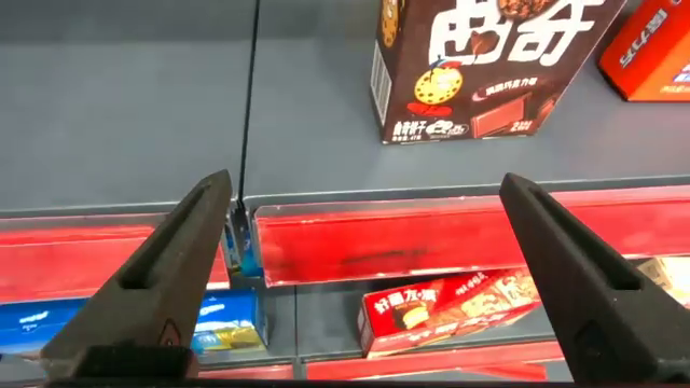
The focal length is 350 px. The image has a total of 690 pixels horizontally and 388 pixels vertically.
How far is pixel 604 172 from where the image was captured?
7.24 inches

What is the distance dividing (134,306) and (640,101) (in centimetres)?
28.2

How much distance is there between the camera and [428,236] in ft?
0.569

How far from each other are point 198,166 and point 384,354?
41.9cm

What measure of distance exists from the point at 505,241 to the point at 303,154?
11.4 cm

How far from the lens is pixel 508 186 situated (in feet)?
0.388

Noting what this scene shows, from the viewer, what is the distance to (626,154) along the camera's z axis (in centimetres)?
19.2

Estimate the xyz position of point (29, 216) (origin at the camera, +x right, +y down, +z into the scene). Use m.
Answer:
(-0.144, 0.011, 0.161)

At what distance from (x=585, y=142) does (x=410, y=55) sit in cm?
12.3

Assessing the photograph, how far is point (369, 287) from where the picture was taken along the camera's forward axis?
0.552 metres

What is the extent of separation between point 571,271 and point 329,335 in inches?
18.95

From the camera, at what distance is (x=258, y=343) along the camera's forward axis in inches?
18.37

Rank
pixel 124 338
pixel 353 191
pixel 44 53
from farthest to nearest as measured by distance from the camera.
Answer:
pixel 44 53 > pixel 353 191 > pixel 124 338

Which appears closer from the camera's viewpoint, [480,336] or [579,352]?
[579,352]

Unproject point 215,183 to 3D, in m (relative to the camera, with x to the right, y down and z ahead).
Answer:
(-0.040, -0.003, 0.110)

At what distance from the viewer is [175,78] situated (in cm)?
21.4

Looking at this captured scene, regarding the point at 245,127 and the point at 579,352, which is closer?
the point at 579,352

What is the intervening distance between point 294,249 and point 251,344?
1.186ft

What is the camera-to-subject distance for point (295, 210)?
15.8 centimetres

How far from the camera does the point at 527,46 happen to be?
14.7 centimetres

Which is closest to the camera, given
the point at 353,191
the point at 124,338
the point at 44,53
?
the point at 124,338

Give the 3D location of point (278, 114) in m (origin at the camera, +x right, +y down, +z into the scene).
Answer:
(-0.037, -0.045, 0.200)

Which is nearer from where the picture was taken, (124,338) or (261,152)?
(124,338)
